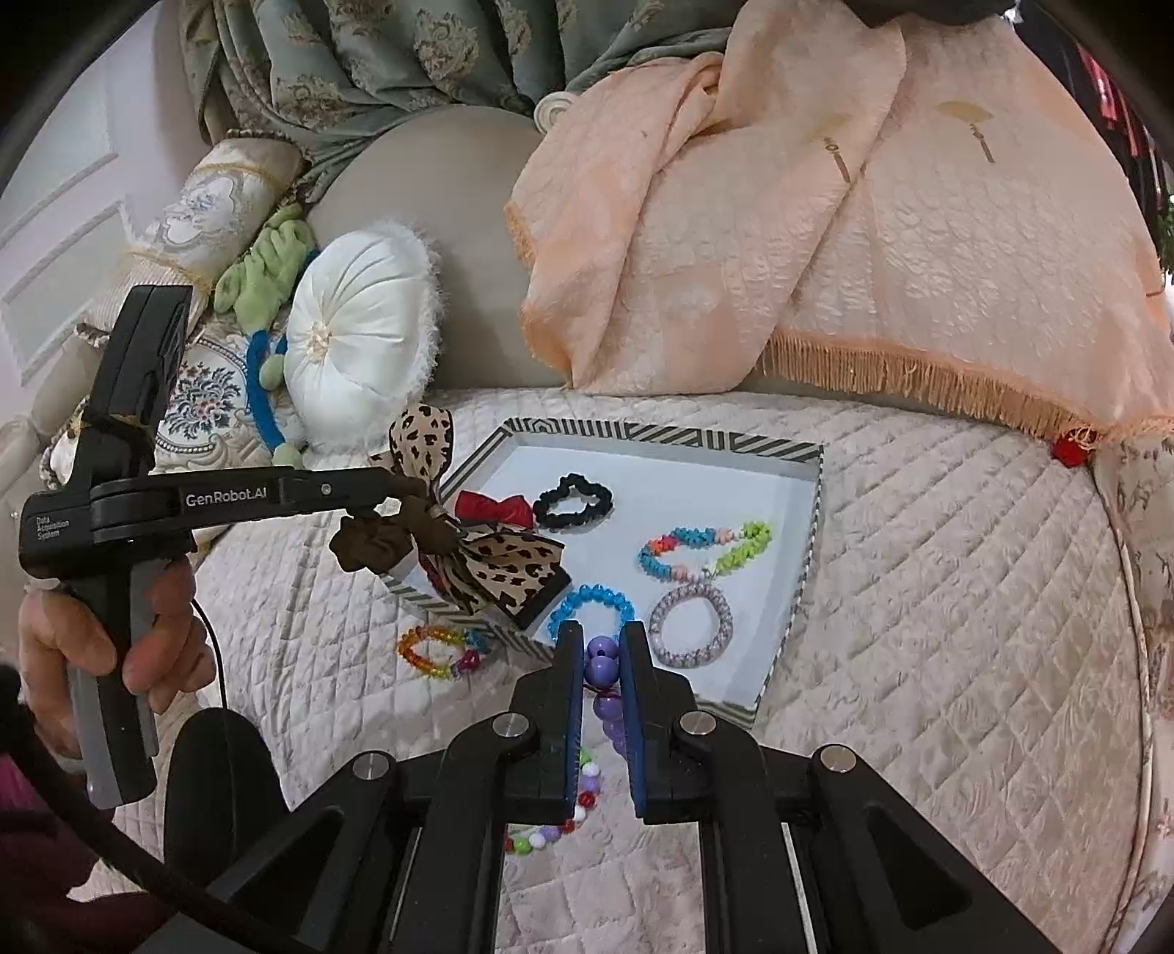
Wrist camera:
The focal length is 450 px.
Q1. Picture this frame reflected across its horizontal center line. On which side of the black scrunchie, left or right, does the peach fringed throw land?
A1. right

Q2. Rotating the picture 90 degrees counterclockwise, which would sit farther right, the black scrunchie or the peach fringed throw?
A2. the black scrunchie

Q3. For a vector drawn from the peach fringed throw to the black scrunchie in image coordinates, does its horizontal component point left or right?
A3. left

